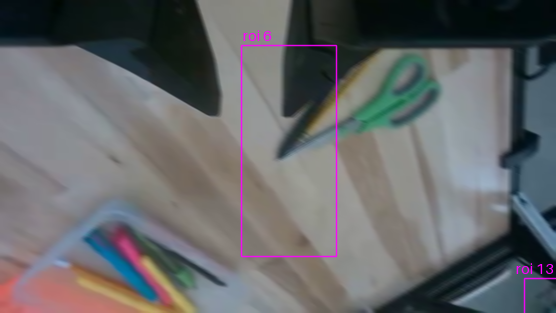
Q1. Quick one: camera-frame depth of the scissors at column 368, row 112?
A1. About 30.1 centimeters.

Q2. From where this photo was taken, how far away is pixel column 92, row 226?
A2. It's roughly 25.4 centimeters from the lens.

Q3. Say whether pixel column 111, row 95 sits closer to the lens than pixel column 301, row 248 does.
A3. yes

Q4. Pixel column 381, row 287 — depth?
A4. It's about 51.0 centimeters away.

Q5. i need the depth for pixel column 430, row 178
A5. Its depth is about 39.5 centimeters.

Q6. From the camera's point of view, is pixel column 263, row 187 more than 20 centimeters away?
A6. yes

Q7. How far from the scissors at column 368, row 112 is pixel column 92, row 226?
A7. It comes to 29.0 centimeters.

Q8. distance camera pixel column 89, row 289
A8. About 31.5 centimeters.

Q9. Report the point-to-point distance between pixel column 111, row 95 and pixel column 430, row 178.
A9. That's roughly 39.6 centimeters.

